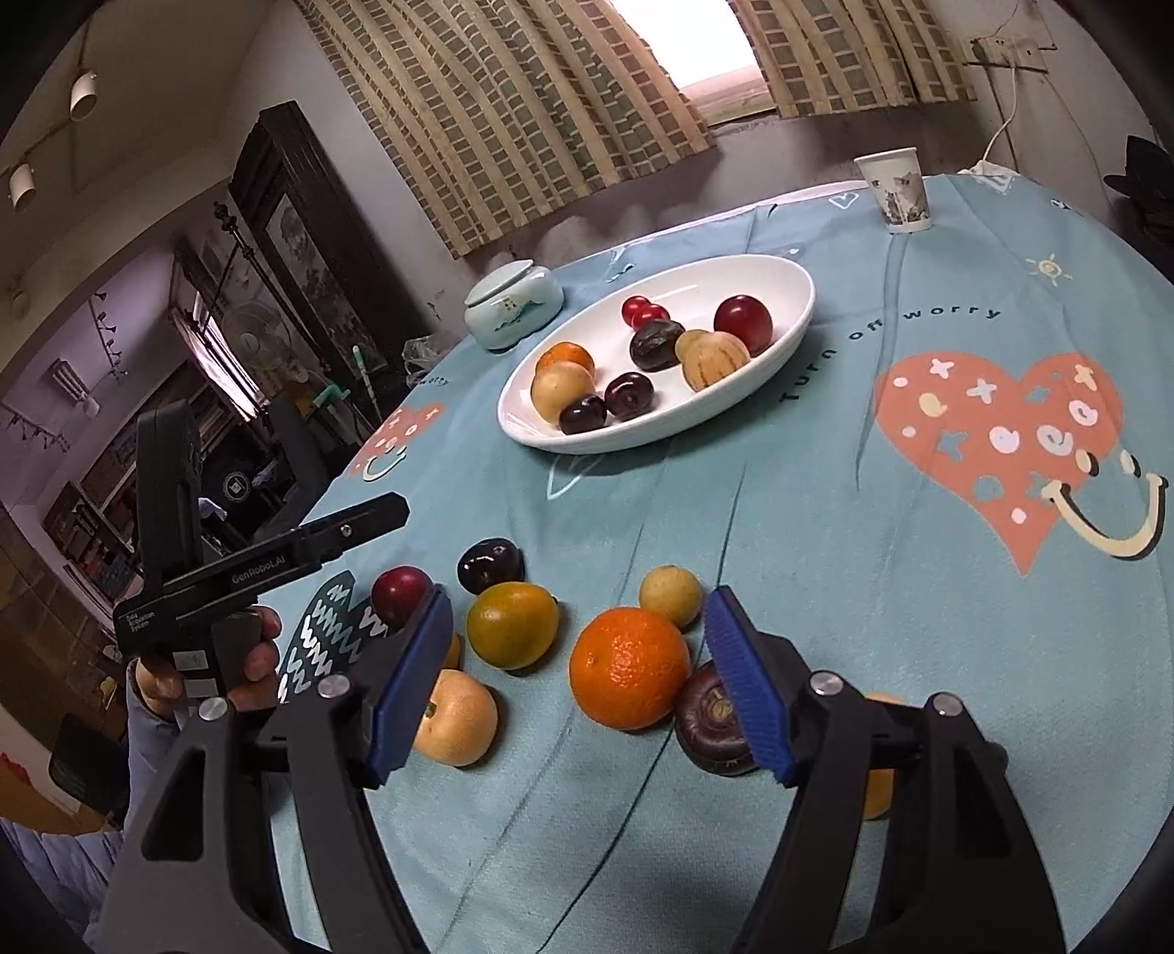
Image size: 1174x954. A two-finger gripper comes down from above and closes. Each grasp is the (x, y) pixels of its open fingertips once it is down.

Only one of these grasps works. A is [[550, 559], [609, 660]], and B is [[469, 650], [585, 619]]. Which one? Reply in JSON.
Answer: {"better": "B", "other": "slips"}

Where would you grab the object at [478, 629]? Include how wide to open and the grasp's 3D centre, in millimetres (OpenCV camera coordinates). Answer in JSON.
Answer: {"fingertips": [[461, 680], [597, 591]], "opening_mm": 78, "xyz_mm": [-25, 72, 193]}

